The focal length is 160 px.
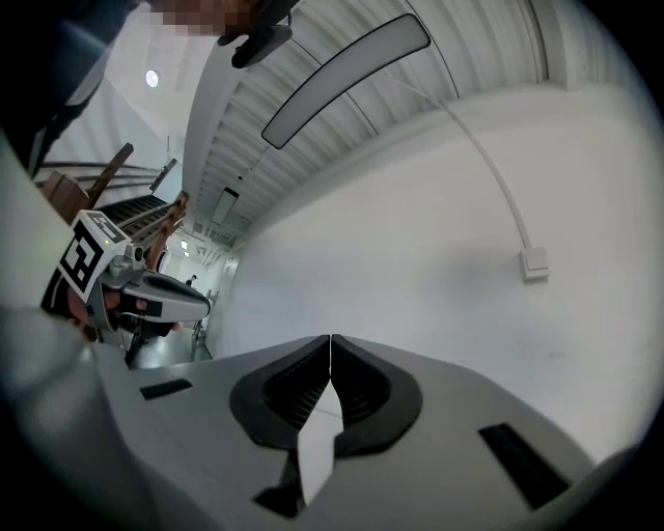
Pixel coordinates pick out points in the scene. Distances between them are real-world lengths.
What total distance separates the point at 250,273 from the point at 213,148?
1.55 meters

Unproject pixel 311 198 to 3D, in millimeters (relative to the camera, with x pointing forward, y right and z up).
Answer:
(1348, -187, 573)

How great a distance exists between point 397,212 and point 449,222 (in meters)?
0.24

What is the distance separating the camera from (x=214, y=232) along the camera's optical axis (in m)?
3.24

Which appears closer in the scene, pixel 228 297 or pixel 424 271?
pixel 424 271

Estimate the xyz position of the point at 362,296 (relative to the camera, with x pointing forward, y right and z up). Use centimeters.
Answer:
(65.8, 12.8, -14.5)

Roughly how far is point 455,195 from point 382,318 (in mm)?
574

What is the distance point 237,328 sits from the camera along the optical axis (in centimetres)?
153.5

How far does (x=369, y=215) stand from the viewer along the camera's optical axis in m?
0.80

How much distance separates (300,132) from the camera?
1131mm

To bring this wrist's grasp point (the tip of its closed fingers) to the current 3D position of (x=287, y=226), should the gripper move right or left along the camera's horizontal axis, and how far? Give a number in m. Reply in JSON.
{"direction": "left", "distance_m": 0.430}

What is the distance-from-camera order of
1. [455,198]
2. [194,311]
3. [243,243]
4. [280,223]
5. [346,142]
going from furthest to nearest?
[243,243] → [280,223] → [346,142] → [455,198] → [194,311]

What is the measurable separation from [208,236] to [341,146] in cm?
384.1

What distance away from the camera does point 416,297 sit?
0.50m

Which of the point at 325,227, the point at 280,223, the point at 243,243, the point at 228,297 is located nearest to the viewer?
the point at 325,227

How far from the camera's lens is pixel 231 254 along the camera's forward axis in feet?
10.01

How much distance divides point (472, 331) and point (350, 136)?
1.51m

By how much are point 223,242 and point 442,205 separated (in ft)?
14.48

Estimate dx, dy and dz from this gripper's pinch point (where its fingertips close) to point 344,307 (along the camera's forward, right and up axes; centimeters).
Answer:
(59.2, 6.3, -15.3)

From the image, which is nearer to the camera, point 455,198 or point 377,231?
point 455,198

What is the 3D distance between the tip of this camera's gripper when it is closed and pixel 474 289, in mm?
520

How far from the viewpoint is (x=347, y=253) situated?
81.2 cm

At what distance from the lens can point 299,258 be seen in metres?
1.12

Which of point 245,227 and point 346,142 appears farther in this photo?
point 245,227

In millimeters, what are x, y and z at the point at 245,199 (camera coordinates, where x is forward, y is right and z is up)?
(2170, -1356, 976)

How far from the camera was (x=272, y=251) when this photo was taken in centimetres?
152.2

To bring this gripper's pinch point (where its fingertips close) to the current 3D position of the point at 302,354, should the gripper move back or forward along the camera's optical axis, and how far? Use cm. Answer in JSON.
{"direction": "back", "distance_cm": 3.1}
